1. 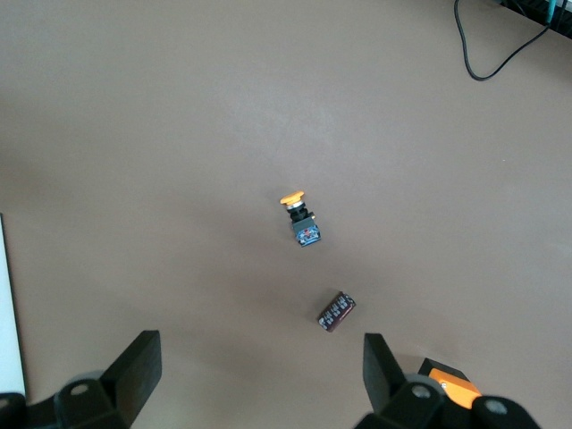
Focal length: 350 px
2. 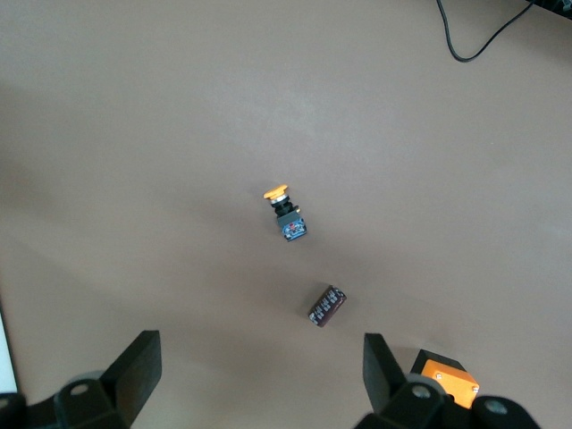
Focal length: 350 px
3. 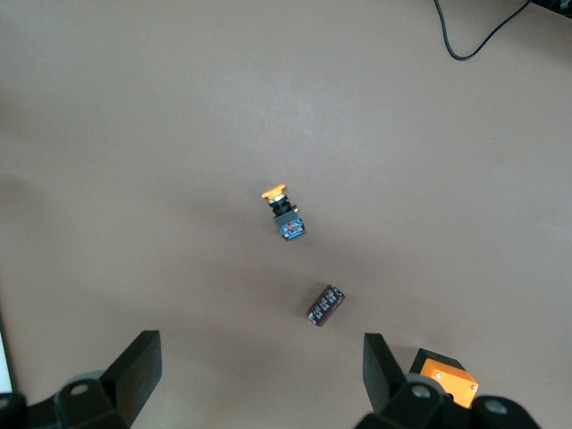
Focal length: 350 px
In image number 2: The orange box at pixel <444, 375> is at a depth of 0.508 m.
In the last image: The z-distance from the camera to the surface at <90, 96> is 0.515 m.
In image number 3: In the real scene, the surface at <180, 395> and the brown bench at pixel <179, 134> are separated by 0.431 m, point to point.
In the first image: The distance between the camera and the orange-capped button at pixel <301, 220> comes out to 0.523 m.
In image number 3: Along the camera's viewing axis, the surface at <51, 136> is 0.524 m out.
